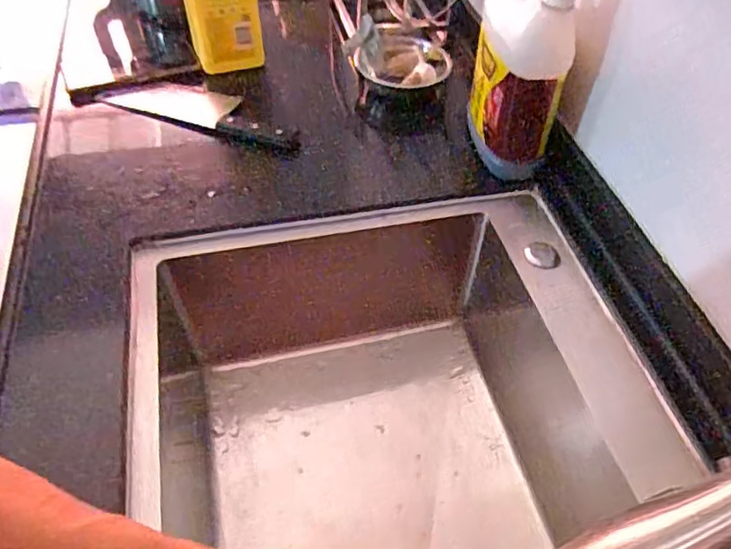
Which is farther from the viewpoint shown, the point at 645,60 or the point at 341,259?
the point at 341,259

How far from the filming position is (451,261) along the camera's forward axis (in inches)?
28.24

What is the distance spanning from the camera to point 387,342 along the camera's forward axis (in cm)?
76.3

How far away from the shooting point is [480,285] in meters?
0.744

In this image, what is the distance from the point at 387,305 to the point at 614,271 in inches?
10.97

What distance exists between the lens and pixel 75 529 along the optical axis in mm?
345

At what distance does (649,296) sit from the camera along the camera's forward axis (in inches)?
24.45

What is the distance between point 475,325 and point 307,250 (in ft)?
0.861

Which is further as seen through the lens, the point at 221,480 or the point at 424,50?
the point at 424,50

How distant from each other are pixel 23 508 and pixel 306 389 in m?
0.406

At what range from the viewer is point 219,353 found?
0.725 m

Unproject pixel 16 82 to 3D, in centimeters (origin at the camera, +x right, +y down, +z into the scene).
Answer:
(-119.3, -66.0, 213.2)

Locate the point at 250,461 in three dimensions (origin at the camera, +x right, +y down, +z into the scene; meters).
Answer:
(-0.127, 0.210, 0.671)

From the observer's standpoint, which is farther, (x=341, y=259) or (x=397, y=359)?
(x=397, y=359)

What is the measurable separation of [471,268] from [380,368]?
0.171 m

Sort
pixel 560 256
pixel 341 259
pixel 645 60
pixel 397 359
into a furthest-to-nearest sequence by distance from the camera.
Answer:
pixel 397 359 > pixel 341 259 > pixel 560 256 > pixel 645 60

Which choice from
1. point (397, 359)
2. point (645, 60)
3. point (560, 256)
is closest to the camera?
point (645, 60)

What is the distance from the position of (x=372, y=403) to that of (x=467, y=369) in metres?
0.128

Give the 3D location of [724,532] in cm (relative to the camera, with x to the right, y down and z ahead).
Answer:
(9.8, 7.0, 15.2)

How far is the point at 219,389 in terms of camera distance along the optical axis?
0.713 m

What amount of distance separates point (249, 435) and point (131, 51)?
2.462ft

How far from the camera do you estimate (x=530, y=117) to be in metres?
0.632

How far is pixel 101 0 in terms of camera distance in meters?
1.052
